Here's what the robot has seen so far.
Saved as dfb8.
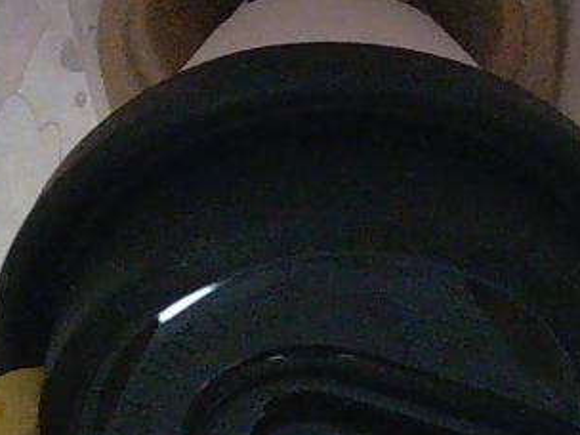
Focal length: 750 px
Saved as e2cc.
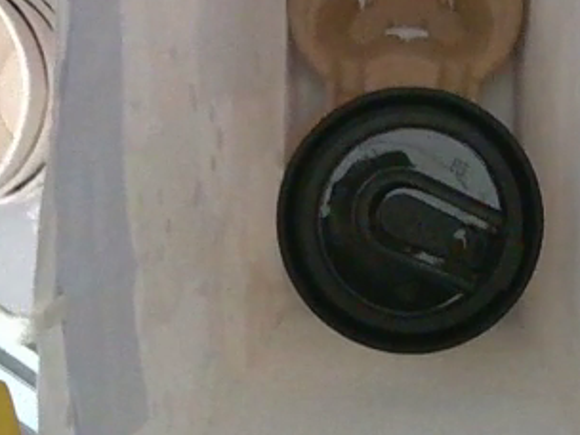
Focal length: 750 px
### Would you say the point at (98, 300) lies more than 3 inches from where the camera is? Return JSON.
{"estimate": true}

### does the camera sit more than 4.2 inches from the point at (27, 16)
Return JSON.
{"estimate": true}

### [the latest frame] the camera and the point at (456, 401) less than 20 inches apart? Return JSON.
{"estimate": true}

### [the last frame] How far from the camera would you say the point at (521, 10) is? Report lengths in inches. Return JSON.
{"estimate_in": 12.7}

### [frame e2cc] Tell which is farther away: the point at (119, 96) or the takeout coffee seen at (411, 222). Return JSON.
{"estimate": "takeout coffee seen at (411, 222)"}

